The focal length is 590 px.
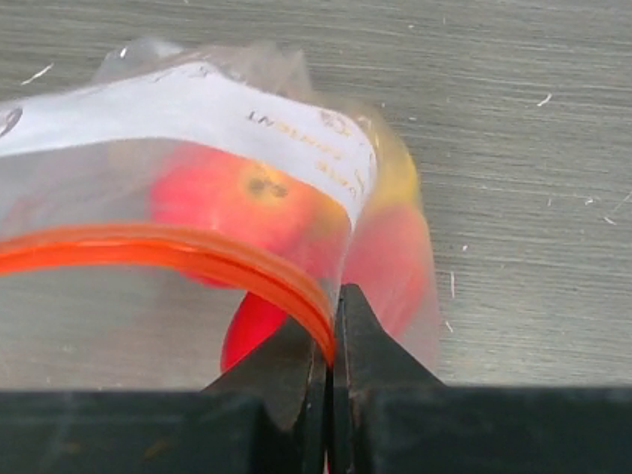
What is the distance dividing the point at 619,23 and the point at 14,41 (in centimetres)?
41.2

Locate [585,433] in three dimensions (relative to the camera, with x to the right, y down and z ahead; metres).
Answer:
(0.015, 0.011, 0.032)

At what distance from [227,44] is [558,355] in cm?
29.7

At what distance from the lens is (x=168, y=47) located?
0.402 metres

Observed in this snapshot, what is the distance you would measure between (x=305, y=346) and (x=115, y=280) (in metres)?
0.314

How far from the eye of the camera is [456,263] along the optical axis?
1.237ft

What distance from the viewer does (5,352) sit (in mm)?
388

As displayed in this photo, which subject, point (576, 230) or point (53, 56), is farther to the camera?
point (53, 56)

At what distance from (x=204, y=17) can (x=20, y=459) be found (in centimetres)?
40.8

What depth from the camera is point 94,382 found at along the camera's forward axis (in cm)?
38.3

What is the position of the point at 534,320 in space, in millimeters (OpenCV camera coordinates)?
(139, 53, 371)

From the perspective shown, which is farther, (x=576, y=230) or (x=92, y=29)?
(x=92, y=29)

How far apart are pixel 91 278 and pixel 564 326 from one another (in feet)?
1.001

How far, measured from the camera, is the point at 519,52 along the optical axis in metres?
0.388

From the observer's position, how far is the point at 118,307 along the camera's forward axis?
0.386 m

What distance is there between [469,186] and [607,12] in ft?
0.503

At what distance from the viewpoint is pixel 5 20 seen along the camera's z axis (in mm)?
411

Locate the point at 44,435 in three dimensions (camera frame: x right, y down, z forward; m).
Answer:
(-0.015, 0.011, 0.034)

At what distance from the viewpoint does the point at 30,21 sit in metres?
0.410

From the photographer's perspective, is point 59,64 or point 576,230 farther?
point 59,64

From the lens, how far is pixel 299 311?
11.4cm
